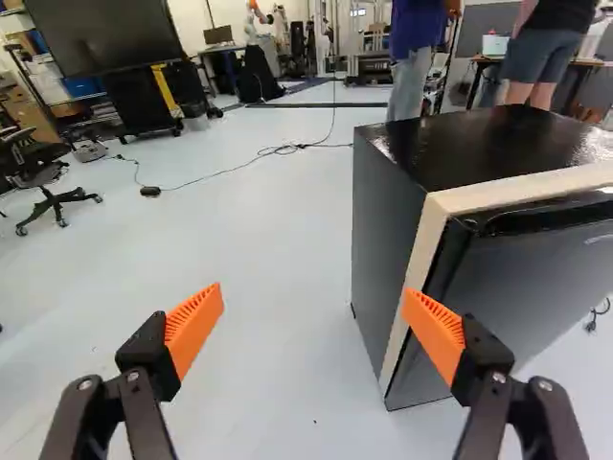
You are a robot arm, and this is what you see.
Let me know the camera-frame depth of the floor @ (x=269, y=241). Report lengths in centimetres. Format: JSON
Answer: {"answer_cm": 143.7}
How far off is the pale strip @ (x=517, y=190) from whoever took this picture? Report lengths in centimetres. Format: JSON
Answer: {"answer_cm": 30.2}
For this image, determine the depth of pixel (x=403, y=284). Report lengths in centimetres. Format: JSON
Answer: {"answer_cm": 44.2}
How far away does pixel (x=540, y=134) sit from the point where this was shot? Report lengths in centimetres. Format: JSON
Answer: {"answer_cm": 43.3}
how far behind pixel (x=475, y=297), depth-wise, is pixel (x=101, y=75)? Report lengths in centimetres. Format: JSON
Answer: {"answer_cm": 224.0}
